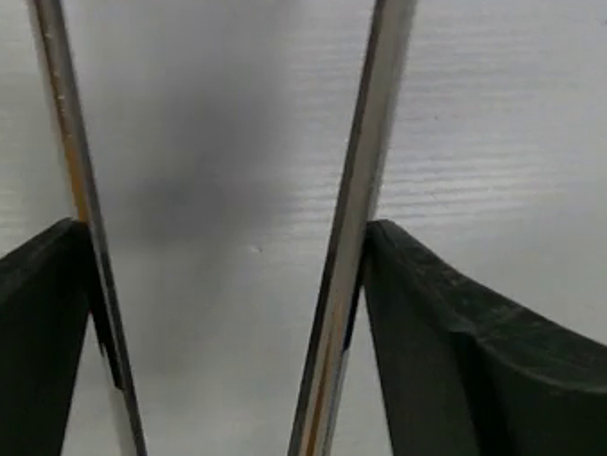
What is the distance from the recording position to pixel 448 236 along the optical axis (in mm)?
203

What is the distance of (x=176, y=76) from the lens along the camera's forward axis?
0.557 ft

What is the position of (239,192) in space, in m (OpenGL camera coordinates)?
(-0.017, 0.009, -0.184)

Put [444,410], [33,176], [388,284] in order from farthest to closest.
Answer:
[33,176] > [388,284] > [444,410]

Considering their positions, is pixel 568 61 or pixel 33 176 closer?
pixel 33 176

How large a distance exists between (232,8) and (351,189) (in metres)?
0.058

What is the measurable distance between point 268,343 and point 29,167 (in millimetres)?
81

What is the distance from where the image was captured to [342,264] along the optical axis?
0.198m

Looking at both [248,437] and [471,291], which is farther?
[248,437]

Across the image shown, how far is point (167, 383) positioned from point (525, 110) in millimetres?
124

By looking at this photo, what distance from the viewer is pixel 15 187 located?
0.556 feet

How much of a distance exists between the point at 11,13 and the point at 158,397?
10.9 centimetres

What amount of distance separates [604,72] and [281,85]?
92 mm

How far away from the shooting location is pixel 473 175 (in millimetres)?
198

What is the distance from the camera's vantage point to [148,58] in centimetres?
16.7

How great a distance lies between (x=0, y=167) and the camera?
16.7cm

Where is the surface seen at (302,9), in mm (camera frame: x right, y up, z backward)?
(0, 54, -172)

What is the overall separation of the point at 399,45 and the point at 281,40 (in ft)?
0.103

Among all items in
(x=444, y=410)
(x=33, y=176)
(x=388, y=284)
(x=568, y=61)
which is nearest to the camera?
(x=444, y=410)

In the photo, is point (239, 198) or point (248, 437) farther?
point (248, 437)

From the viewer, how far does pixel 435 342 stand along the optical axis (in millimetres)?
99

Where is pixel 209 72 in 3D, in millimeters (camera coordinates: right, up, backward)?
(-23, 39, -171)

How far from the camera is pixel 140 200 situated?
0.585ft
